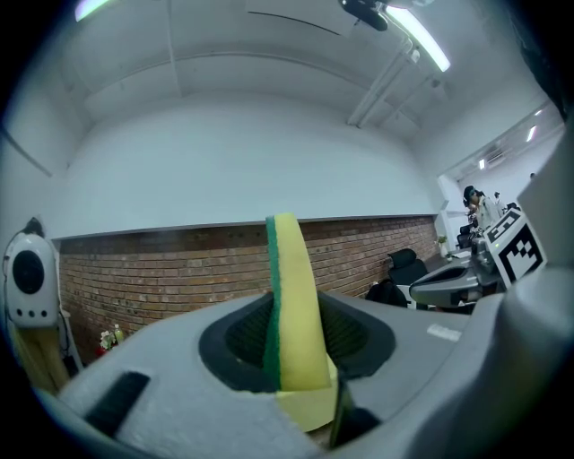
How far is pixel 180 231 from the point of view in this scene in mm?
799

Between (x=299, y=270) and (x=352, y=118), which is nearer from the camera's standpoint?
(x=299, y=270)

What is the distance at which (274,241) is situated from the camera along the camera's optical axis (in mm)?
111

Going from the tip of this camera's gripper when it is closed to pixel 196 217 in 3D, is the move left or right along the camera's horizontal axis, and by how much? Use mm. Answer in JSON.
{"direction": "left", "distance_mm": 581}

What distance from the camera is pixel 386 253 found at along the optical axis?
4.069ft

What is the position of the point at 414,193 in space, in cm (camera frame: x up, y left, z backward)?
(51.2, -181.7, -153.3)

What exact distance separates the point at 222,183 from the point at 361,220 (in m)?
1.25

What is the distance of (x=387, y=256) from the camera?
4.047ft

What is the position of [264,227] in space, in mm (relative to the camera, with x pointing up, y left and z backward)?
(6, 191, -973)

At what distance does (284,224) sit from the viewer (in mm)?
120

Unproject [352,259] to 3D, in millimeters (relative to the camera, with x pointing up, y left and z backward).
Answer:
(-276, -546, -1107)

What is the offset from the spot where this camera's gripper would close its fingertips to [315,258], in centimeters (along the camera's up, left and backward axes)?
(-18.2, -18.3, -90.7)

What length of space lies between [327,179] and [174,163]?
3.972ft

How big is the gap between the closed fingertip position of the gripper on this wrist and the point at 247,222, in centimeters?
77.4

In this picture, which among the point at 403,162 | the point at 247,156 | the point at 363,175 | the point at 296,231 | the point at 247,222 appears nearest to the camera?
the point at 296,231

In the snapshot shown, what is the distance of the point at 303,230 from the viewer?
1.05 meters

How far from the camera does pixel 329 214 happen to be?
3.240 feet

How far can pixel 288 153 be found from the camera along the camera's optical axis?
103.5 centimetres

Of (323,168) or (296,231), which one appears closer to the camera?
(296,231)

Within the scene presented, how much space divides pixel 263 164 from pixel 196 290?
1.00m

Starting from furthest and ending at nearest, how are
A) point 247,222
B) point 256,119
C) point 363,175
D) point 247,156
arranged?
point 363,175 → point 256,119 → point 247,156 → point 247,222

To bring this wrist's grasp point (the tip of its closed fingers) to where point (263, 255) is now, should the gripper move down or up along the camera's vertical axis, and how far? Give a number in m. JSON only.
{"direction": "down", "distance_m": 0.135}

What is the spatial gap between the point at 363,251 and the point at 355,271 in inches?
8.20

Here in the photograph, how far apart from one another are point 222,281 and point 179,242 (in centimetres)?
41.1

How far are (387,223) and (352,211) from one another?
66.2 centimetres

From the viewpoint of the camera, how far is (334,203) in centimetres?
102.9
